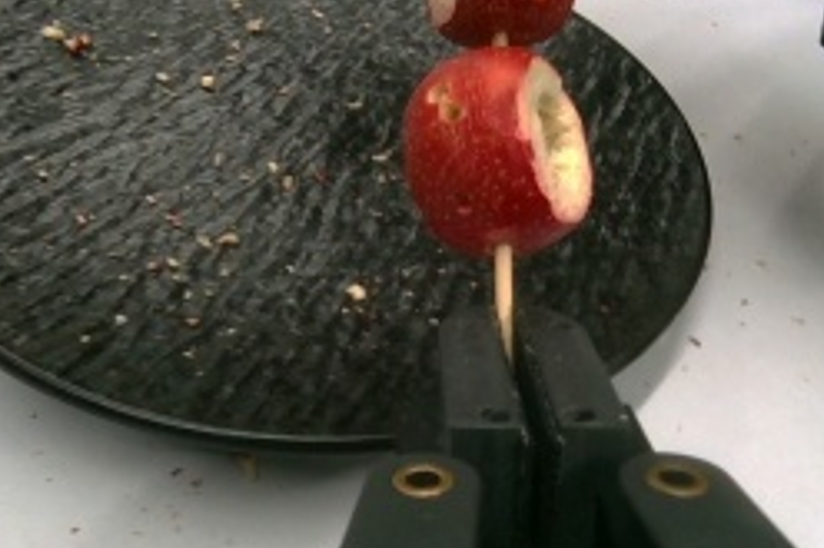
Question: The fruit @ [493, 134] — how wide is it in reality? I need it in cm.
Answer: 2.5

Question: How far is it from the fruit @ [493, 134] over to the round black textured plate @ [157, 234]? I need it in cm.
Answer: 10.6

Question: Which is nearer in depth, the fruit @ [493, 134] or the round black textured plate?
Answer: fruit

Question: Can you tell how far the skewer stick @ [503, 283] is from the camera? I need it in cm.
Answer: 10.5

